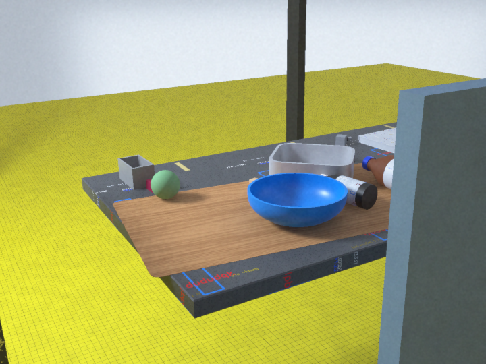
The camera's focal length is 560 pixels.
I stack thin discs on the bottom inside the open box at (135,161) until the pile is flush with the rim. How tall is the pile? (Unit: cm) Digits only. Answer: 4.3
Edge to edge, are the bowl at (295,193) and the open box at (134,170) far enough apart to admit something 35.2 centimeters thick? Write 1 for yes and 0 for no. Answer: 0
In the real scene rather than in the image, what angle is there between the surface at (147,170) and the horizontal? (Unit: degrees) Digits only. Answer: 90
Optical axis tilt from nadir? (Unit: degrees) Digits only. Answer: 70
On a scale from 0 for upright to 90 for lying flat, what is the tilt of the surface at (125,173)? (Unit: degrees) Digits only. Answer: 0
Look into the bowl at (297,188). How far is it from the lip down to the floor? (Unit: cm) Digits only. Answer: 5.1
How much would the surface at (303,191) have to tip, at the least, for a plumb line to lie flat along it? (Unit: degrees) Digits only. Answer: 42
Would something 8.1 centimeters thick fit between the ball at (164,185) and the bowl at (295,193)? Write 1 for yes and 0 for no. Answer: 1
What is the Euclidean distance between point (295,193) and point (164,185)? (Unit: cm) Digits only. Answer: 25.0
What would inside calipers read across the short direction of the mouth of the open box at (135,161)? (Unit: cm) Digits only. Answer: 4.2
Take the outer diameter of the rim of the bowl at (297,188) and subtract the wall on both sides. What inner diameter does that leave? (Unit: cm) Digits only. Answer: 16.6
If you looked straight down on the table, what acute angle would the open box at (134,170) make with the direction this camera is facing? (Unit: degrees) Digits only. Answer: 31
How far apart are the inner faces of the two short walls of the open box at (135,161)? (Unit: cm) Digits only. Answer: 7.7
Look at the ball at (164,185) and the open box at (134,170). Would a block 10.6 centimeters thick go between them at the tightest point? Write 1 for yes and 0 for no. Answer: 0
